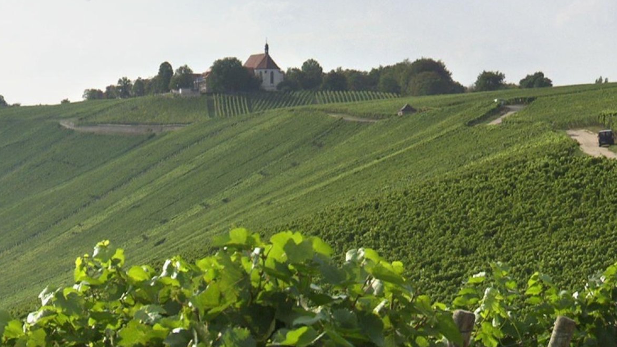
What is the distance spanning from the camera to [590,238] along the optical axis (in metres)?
38.8

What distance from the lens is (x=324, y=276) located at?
256cm

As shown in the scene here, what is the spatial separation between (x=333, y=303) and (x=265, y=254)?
0.72ft

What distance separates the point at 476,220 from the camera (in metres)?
42.9

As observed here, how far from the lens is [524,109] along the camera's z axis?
2787 inches

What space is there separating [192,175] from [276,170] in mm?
7249

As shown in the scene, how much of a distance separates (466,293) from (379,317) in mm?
2531

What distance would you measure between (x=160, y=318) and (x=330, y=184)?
56.7 metres

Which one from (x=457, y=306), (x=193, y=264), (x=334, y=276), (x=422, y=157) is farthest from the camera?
(x=422, y=157)

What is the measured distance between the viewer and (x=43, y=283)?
2259 inches

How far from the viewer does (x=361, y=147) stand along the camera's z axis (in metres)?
70.5

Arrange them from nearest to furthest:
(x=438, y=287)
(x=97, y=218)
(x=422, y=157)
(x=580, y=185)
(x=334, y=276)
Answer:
(x=334, y=276) < (x=438, y=287) < (x=580, y=185) < (x=422, y=157) < (x=97, y=218)

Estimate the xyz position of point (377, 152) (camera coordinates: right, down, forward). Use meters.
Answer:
(4.46, -1.39, 66.35)

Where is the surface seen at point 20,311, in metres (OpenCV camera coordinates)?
(-12.34, 5.93, 42.60)

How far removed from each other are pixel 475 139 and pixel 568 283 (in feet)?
95.7

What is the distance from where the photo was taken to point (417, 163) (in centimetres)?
5831

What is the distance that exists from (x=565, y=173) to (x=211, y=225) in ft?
69.2

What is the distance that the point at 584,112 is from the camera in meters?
63.3

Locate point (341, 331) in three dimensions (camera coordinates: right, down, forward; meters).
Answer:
(0.08, 0.37, 2.40)

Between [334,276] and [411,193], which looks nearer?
[334,276]

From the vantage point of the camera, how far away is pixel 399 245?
42323 millimetres

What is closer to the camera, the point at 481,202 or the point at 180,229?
the point at 481,202

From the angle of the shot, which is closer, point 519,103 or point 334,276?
point 334,276
